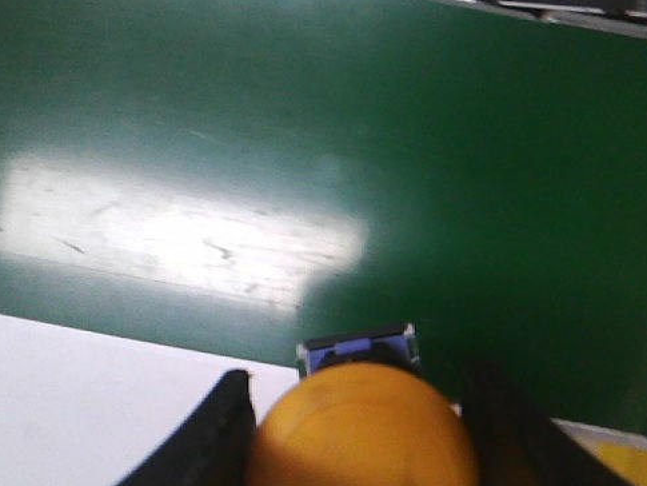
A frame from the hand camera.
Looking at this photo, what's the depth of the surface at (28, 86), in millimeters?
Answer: The camera is 257 mm from the surface at (28, 86).
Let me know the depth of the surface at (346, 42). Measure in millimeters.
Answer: Roughly 252 mm.
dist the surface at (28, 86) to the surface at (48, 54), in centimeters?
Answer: About 1.4 cm.
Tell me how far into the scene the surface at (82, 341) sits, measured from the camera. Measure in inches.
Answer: It's roughly 12.8 in from the lens.
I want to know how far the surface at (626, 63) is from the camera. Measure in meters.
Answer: Maybe 0.245 m.
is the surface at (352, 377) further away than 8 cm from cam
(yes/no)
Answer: Yes.
